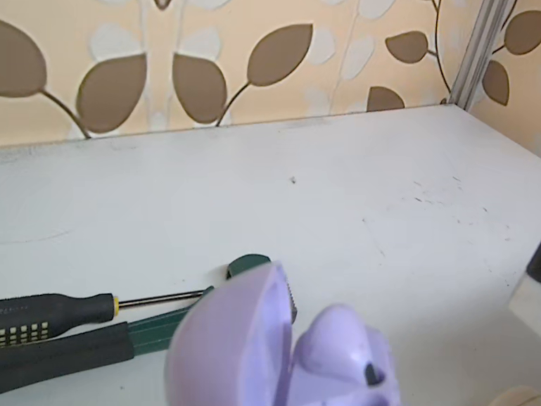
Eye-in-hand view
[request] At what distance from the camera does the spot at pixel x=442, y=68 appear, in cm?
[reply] 82.1
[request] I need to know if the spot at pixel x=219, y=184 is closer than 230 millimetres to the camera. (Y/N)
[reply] N
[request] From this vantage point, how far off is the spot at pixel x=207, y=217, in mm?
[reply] 469
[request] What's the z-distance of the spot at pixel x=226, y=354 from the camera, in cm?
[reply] 8.0
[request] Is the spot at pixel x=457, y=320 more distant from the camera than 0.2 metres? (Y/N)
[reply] Y
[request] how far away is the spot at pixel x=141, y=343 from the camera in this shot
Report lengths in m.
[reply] 0.337
